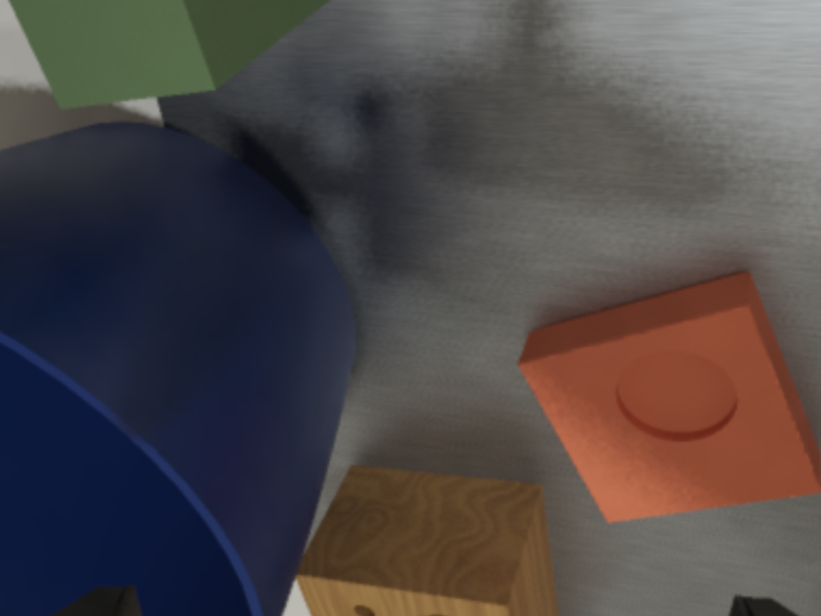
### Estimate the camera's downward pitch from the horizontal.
50°.

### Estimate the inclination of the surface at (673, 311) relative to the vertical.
0°.

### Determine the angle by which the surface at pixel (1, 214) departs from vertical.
9°.

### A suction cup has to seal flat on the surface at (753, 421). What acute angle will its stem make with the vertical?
0°.

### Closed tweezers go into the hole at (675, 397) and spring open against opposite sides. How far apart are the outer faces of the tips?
4 cm.

